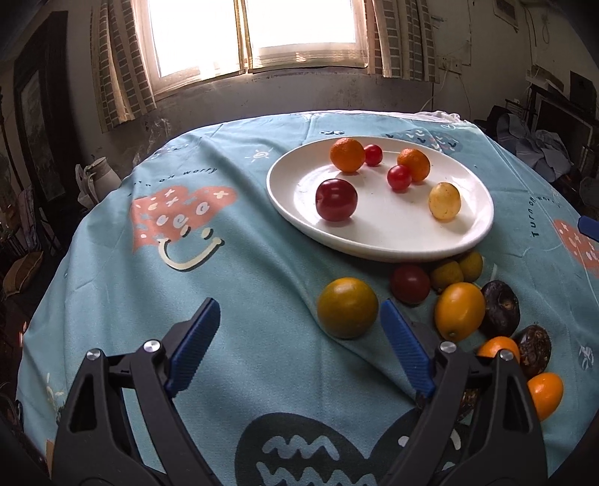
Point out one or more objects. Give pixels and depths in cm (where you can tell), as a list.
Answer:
- yellow-green fruit [347,306]: 12.4 cm
- yellow fruit [444,199]: 18.8 cm
- window [254,33]
- white plate [393,228]: 20.5 cm
- orange-yellow fruit [459,311]: 11.2 cm
- dark red tomato [410,283]: 14.3 cm

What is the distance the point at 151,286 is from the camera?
0.561 ft

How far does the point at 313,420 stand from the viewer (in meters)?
0.10

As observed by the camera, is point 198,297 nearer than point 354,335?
No

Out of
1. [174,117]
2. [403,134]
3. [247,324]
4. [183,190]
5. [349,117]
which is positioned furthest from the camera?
[174,117]

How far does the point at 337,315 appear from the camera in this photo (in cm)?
12.5

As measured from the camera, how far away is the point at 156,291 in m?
0.17

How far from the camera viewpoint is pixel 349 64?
2.629 ft

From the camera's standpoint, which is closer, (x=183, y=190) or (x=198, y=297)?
(x=198, y=297)

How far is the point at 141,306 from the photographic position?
15.6 cm

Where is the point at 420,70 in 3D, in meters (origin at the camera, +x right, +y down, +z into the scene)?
(0.518, -0.715, 0.691)

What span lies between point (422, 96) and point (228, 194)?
115.5 centimetres

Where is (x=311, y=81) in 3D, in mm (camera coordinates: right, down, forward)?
(55, -705, 867)

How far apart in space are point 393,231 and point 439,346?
0.15 metres

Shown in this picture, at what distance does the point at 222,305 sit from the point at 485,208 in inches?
10.36

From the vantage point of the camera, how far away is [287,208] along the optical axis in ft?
0.69

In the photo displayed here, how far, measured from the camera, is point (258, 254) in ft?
0.63

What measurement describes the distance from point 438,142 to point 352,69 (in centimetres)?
77.5
